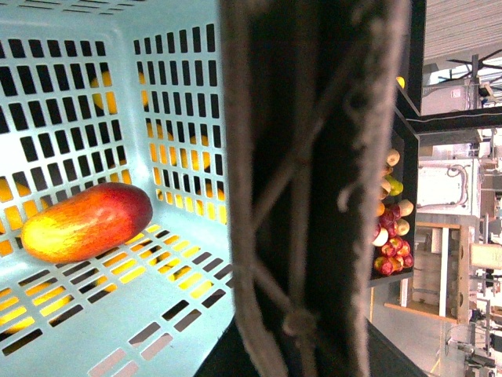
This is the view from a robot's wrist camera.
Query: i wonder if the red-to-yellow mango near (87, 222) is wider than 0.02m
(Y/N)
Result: Y.
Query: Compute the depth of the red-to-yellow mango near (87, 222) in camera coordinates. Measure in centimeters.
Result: 25.5cm.
